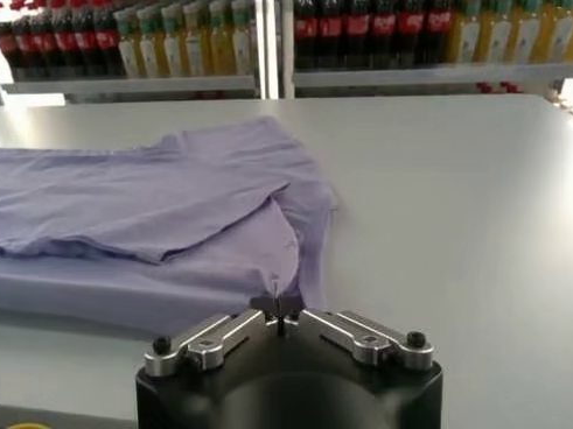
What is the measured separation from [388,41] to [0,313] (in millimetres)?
1080

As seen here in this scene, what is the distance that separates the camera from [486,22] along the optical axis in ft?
3.306

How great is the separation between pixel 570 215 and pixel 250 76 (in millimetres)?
949

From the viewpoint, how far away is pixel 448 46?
1062 millimetres

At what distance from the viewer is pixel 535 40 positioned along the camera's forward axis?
1014 millimetres

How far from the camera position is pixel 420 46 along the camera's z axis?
1.068 meters

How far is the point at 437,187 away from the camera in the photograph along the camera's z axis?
1.278 feet

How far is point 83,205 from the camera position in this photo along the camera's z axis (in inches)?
14.38

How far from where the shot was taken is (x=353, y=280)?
0.283 m

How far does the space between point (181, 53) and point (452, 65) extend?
2.546 ft

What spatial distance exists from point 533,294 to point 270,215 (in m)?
0.203

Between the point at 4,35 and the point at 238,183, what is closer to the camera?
the point at 238,183

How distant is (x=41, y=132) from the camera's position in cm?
58.6

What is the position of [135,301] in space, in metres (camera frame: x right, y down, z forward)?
(-0.101, 0.058, 0.251)

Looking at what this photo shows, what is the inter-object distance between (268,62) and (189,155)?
0.643m

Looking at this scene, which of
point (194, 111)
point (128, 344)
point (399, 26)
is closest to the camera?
point (128, 344)

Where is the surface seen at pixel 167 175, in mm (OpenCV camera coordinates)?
(-133, -43, 420)

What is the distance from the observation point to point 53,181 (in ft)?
1.371

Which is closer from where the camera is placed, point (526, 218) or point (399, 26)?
point (526, 218)

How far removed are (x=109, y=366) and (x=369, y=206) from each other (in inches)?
9.87

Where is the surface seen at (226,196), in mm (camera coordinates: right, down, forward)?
(-57, -17, 363)

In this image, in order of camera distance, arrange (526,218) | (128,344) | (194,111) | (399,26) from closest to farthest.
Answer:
(128,344) < (526,218) < (194,111) < (399,26)

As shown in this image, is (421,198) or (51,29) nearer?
(421,198)
